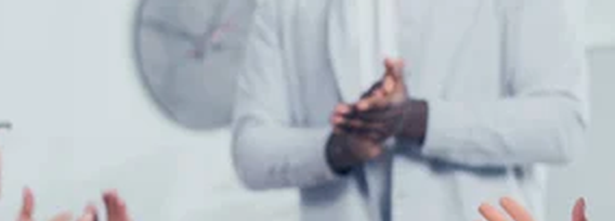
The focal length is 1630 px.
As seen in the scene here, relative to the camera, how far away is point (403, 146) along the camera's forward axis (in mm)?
3468

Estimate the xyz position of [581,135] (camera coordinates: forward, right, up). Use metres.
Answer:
(3.48, 0.59, -0.05)

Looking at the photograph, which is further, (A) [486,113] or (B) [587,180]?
(B) [587,180]

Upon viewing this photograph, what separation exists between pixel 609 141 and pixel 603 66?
19 centimetres

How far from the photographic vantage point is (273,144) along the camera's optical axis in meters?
3.60

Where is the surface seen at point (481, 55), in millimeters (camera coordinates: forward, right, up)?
(3465, 371, 117)

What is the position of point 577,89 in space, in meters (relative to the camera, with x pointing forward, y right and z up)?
(3.44, 0.57, 0.04)

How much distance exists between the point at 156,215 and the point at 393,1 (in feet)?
2.62

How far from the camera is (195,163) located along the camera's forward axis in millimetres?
3970

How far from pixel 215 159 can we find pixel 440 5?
77cm

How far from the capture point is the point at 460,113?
11.2ft

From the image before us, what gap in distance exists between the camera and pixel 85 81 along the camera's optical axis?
148 inches

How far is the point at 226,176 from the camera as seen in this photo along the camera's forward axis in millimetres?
3999

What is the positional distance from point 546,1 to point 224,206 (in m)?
1.00

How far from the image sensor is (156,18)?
3897mm

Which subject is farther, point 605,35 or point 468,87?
point 605,35

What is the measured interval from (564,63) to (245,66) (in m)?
0.73

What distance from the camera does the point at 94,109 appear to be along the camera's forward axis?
3780 mm

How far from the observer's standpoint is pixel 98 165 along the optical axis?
3.79 metres

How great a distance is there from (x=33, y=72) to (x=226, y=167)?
589mm
